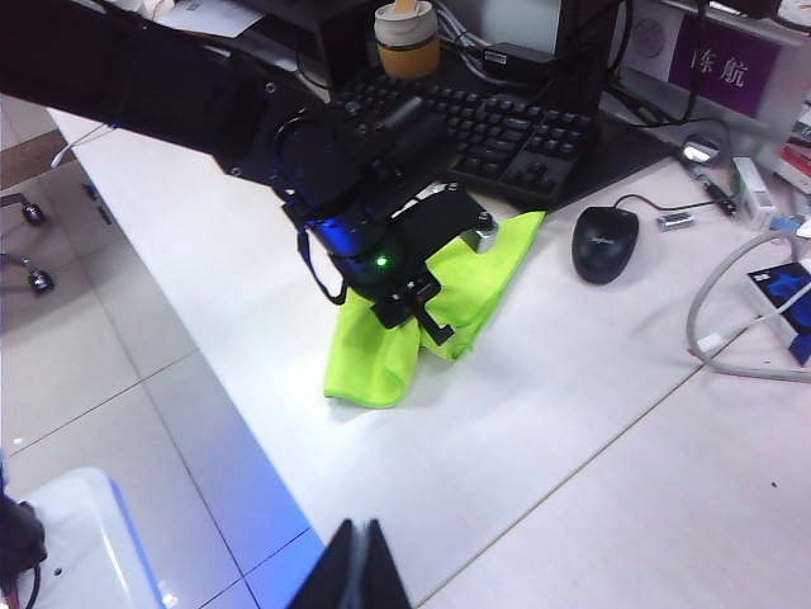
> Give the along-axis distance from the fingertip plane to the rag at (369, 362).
approximately 13.6 in
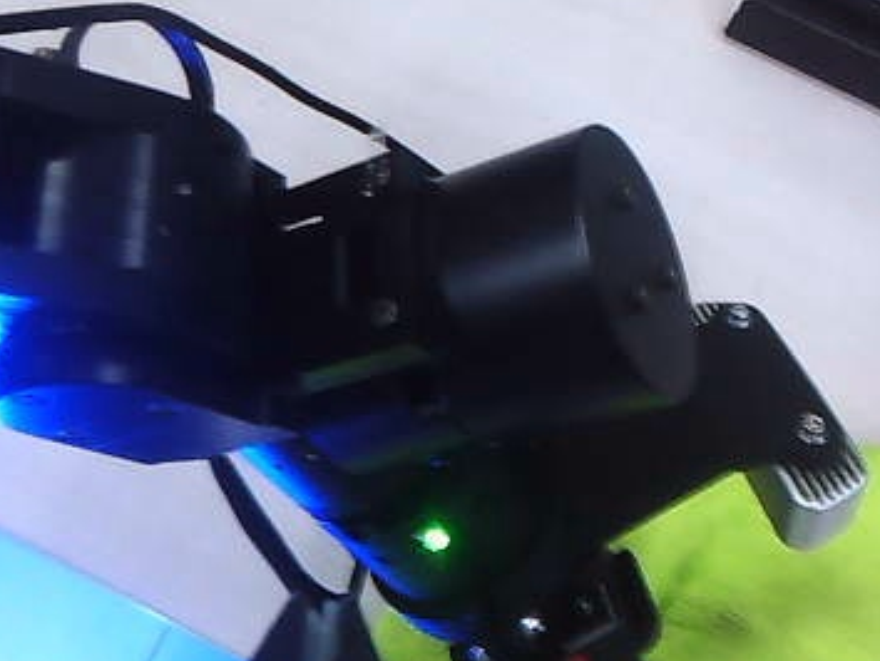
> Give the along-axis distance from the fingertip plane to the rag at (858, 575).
approximately 8.1 in
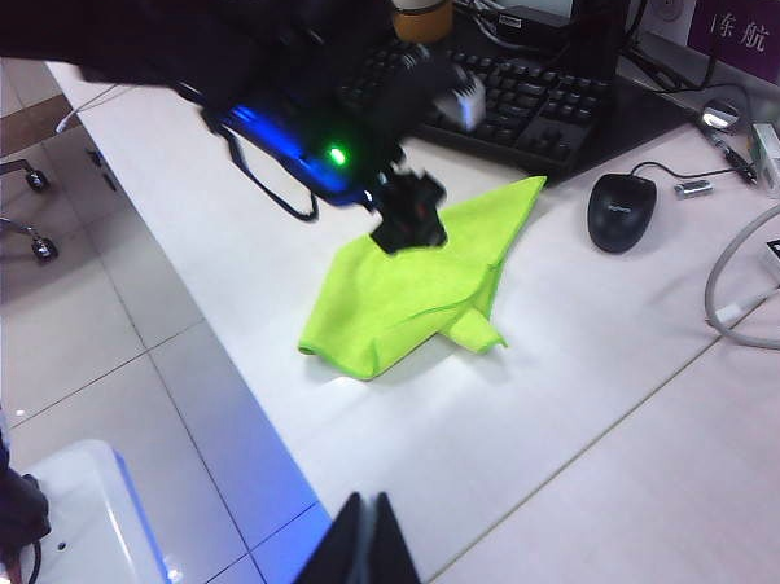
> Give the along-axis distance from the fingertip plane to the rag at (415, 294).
approximately 15.4 in
